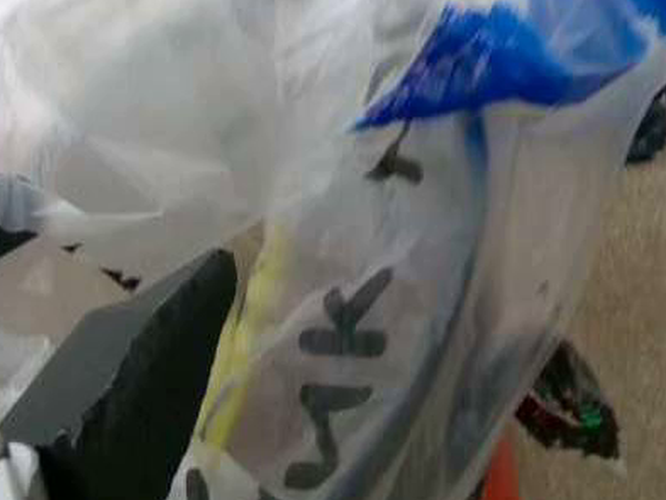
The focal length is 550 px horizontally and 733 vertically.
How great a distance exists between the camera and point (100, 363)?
0.08 metres

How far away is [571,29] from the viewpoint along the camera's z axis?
0.17 m

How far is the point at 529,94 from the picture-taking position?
0.513 feet

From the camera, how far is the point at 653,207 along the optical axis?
16.32 inches

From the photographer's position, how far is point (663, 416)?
0.34 metres

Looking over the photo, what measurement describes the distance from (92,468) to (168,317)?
0.080 feet

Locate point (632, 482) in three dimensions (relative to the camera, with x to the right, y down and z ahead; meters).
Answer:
(0.194, 0.113, 0.331)

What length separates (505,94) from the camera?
0.16 m

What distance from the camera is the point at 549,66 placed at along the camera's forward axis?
158 mm

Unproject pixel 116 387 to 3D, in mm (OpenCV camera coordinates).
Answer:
(-29, 14, 78)

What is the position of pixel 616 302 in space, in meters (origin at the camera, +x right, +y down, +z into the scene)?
(0.216, 0.030, 0.394)

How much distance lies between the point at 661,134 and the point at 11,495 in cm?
50.0

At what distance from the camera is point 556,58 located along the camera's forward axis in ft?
0.53

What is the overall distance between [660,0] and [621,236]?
280 millimetres

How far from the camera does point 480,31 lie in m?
0.16
